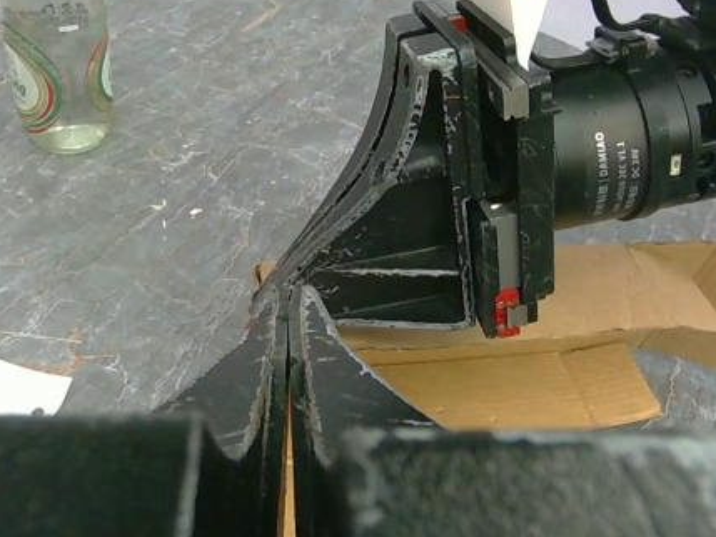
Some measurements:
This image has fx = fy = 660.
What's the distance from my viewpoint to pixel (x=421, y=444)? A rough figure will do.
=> About 34 millimeters.
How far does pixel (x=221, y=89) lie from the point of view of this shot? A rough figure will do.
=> About 538 millimeters.
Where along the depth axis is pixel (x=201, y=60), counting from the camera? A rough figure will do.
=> About 568 millimeters.
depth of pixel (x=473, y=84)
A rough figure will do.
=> About 185 millimeters.
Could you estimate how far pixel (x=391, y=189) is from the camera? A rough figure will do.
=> About 213 millimeters.
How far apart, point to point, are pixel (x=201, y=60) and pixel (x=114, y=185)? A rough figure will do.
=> About 193 millimeters.
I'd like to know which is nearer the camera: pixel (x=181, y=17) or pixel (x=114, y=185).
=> Pixel (x=114, y=185).
